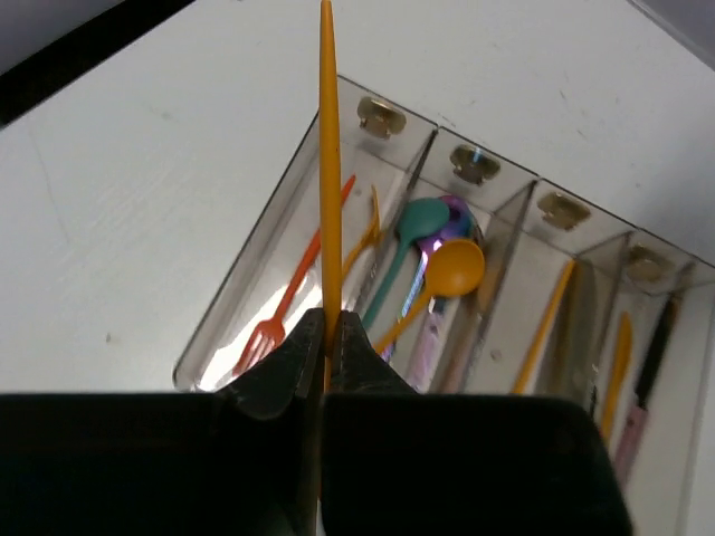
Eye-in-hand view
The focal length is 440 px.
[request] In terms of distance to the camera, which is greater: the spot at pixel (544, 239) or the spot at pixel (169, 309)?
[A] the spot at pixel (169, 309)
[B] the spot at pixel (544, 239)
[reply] [B] the spot at pixel (544, 239)
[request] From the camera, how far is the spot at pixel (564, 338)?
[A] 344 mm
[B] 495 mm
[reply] [A] 344 mm
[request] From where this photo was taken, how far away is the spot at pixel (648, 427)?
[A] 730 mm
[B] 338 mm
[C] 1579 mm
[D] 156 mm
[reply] [B] 338 mm
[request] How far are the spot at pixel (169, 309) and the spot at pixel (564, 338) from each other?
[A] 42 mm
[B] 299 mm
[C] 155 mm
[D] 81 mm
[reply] [B] 299 mm
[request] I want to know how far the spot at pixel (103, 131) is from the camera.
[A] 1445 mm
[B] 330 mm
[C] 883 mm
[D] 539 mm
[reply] [B] 330 mm
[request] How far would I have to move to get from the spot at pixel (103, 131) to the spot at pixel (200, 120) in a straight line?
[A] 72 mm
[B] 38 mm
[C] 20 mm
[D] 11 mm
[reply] [A] 72 mm
